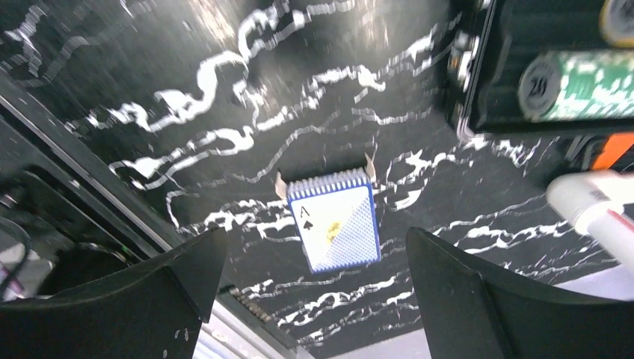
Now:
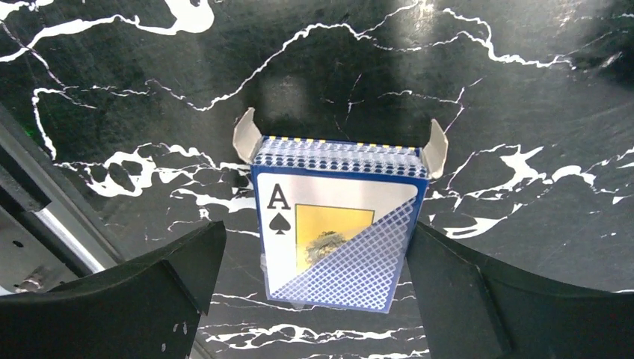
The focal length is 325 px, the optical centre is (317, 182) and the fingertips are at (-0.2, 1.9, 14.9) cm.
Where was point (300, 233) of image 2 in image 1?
[320, 227]
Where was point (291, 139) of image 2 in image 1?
[301, 181]
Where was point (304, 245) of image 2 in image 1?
[323, 232]
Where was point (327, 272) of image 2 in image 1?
[339, 246]
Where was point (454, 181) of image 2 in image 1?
[389, 178]
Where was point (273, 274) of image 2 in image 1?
[311, 255]
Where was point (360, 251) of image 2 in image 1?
[352, 227]
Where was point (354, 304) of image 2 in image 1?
[361, 261]
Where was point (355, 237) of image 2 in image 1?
[347, 222]
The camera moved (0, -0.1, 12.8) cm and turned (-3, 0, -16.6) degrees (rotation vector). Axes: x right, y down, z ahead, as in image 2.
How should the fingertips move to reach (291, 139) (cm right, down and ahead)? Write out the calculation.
In image 1: (301, 181)
Lens distortion: small, but the point shifts too little to triangulate reliably
Depth ≈ 12.9 cm
Right of the camera = (x - centre x) · depth / focal length = (291 - 317) · 12.9 / 325 = -1.0 cm
Down from the camera = (y - centre y) · depth / focal length = (139 - 182) · 12.9 / 325 = -1.7 cm
Offset = (right, down, depth) - fingertips = (-1.0, -1.7, 12.9) - (-0.2, 1.9, 14.9) = (-0.8, -3.6, -2.0) cm
If I closed now, would that point be between the fingertips? no
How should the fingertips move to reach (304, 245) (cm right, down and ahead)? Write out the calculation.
In image 1: (323, 232)
Lens distortion: small
With the camera's turn undone = (323, 232) rotated by (3, 0, 16.6) degrees = (311, 215)
Disparity in y = 215 - 245 = -30 px
Pixels from centre = 215 - 182 = 33 px
Depth = (focal length · move down - pixels from centre · move ahead) / disparity = (325 · (-0.1) - 33 · 12.8) / (-30) = (-32.5 - 422.4) / (-30) = -454.9 / (-30) = 15.2 cm
Right of the camera = (x - centre x) · depth / focal length = (304 - 317) · 15.2 / 325 = -0.6 cm
Down from the camera = (y - centre y) · depth / focal length = (245 - 182) · 15.2 / 325 = 2.9 cm
Offset = (right, down, depth) - fingertips = (-0.6, 2.9, 15.2) - (-0.2, 1.9, 14.9) = (-0.4, 1.0, 0.3) cm
If I closed now, would that point be between the fingertips? yes
